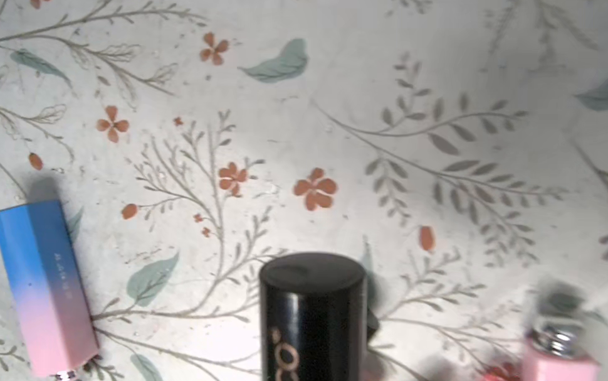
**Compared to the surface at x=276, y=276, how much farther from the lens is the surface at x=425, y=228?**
88 millimetres

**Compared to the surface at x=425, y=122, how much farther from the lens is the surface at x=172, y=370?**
27 millimetres

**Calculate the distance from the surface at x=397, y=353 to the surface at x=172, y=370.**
101 millimetres

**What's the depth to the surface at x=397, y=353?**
172 millimetres

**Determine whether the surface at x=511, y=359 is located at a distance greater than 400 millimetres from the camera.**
No

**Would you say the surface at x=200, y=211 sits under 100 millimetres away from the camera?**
No

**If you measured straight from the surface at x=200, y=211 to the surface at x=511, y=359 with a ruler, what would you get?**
141 millimetres

